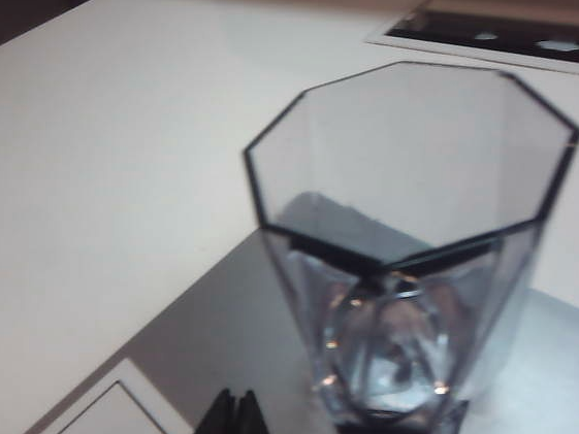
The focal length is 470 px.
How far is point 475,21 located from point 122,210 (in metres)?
0.346

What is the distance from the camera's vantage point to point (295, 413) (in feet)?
0.593

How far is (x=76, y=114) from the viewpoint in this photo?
1.510 feet

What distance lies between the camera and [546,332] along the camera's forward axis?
184 mm

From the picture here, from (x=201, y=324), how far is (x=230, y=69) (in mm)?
312

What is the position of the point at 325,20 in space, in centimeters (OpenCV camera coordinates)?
(3.8, -20.7, 50.1)

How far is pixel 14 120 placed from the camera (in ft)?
1.580

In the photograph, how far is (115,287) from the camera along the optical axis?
280 mm

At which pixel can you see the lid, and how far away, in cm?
(205, 333), 21.6 cm

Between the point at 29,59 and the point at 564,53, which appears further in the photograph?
the point at 29,59

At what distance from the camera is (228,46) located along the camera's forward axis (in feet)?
1.651

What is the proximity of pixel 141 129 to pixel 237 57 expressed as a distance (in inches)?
5.28

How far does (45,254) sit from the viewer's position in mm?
315

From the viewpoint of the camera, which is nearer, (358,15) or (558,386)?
(558,386)

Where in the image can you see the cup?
[411,261]

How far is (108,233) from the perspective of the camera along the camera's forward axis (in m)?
0.317

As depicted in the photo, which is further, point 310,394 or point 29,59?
point 29,59

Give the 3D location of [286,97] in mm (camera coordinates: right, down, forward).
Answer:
(-3, -102, 402)

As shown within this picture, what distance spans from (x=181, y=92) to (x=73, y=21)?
356 mm
